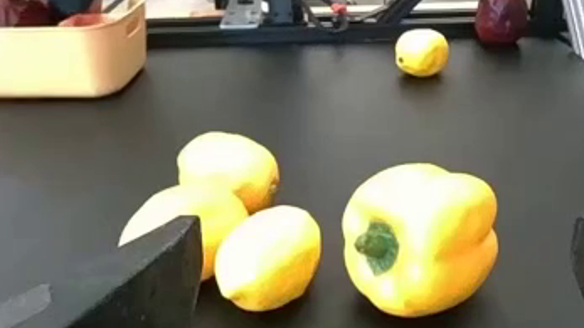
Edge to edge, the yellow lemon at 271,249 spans 2.2 inches.
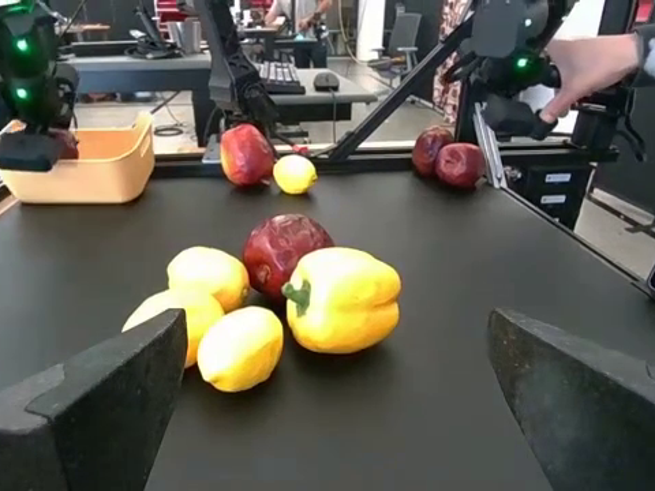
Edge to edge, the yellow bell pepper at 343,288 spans 3.1 inches.
